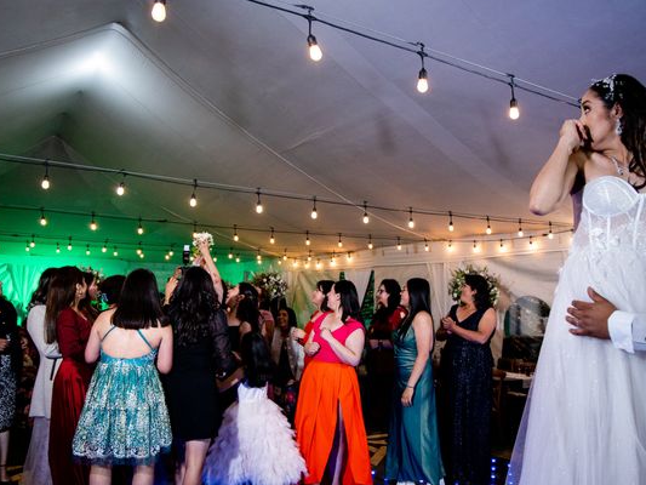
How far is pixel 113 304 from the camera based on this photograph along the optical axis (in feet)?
11.8

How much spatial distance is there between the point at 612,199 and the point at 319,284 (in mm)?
3395

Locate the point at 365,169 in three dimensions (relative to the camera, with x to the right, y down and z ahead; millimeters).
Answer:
(589, -1012, 7355)

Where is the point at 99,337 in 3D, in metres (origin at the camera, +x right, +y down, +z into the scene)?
(-1.26, 0.54, 3.03)

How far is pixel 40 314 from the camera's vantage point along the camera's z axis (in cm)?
389

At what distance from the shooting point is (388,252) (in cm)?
1204

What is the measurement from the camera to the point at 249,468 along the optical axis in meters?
3.55

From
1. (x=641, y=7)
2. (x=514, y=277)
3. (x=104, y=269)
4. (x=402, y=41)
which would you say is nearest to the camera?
(x=641, y=7)

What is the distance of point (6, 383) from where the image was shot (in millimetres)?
4229

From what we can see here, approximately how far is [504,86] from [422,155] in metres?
1.88

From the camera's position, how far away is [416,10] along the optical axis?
408 centimetres

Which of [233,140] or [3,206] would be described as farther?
[3,206]

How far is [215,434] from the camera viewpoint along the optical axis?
3211mm

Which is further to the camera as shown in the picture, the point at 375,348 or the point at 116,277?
the point at 375,348

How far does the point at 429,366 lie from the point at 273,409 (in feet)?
4.20

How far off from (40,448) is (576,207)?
3957mm

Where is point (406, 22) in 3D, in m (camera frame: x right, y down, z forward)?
(0.67, -1.74, 4.24)

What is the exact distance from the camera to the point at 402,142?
21.0 ft

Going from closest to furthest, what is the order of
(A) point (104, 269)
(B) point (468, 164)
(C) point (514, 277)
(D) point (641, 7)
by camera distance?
(D) point (641, 7)
(B) point (468, 164)
(C) point (514, 277)
(A) point (104, 269)

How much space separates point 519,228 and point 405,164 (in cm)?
305

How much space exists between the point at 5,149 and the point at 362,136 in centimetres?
518

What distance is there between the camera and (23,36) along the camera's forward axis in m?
4.71

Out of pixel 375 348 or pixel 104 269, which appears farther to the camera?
pixel 104 269
